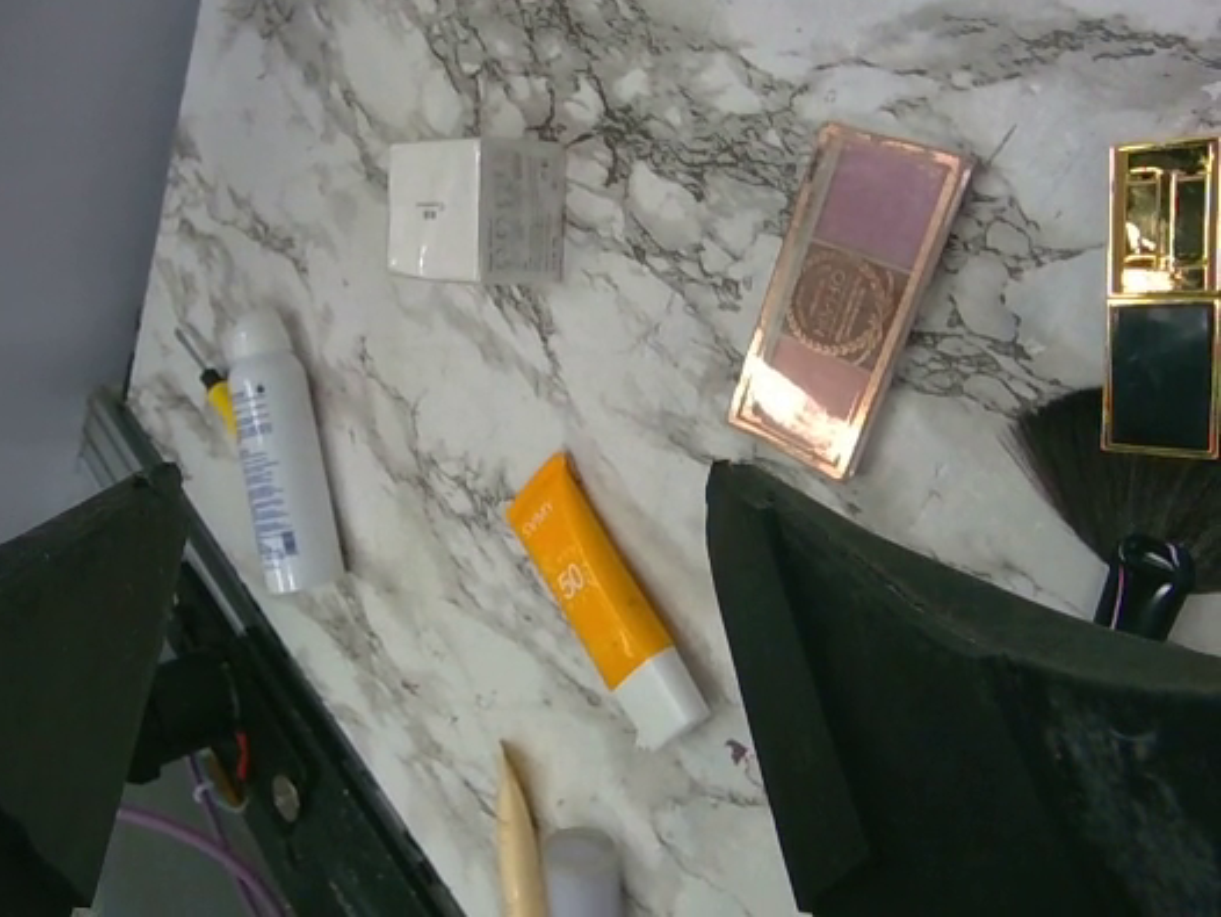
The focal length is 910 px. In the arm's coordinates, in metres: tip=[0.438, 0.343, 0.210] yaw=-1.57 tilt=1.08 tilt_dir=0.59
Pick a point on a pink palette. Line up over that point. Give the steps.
Pink palette: pixel (878, 198)
Where the gripper would land: (914, 401)
Error right in the picture ≈ -0.005 m
Error up in the picture ≈ 0.061 m
Picture right, in the arm's axes = (cos(yaw), sin(yaw)) = (cos(-1.57), sin(-1.57)) = (0.001, -1.000)
Picture up, in the arm's axes = (-sin(yaw), cos(yaw)) = (1.000, 0.001)
Move = error right × picture right + error up × picture up = -0.005 × (0.001, -1.000) + 0.061 × (1.000, 0.001) = (0.061, 0.005) m
New position = tip + move = (0.438, 0.343) + (0.061, 0.005) = (0.499, 0.348) m
Distance to move = √(0.061² + 0.005²) = 0.061 m
Lined up already (within 0.02 m)? 0.061 ≥ 0.02, so no
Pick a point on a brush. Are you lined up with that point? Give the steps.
Brush: pixel (1145, 511)
Where the gripper would land: (914, 401)
Error right in the picture ≈ 0.061 m
Error up in the picture ≈ -0.026 m
Picture right, in the arm's axes = (cos(yaw), sin(yaw)) = (cos(-1.57), sin(-1.57)) = (0.001, -1.000)
Picture up, in the arm's axes = (-sin(yaw), cos(yaw)) = (1.000, 0.001)
Move = error right × picture right + error up × picture up = 0.061 × (0.001, -1.000) + (-0.026) × (1.000, 0.001) = (-0.026, -0.061) m
New position = tip + move = (0.438, 0.343) + (-0.026, -0.061) = (0.412, 0.282) m
Distance to move = √((-0.026)² + (-0.061)²) = 0.066 m
Lined up (within 0.02 m)? 0.066 ≥ 0.02, so no
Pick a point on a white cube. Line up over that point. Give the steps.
White cube: pixel (474, 203)
Where the gripper would land: (914, 401)
Error right in the picture ≈ -0.142 m
Error up in the picture ≈ 0.071 m
Picture right, in the arm's axes = (cos(yaw), sin(yaw)) = (cos(-1.57), sin(-1.57)) = (0.001, -1.000)
Picture up, in the arm's axes = (-sin(yaw), cos(yaw)) = (1.000, 0.001)
Move = error right × picture right + error up × picture up = -0.142 × (0.001, -1.000) + 0.071 × (1.000, 0.001) = (0.071, 0.142) m
New position = tip + move = (0.438, 0.343) + (0.071, 0.142) = (0.509, 0.485) m
Distance to move = √(0.071² + 0.142²) = 0.159 m
Lined up already (within 0.02 m)? 0.159 ≥ 0.02, so no
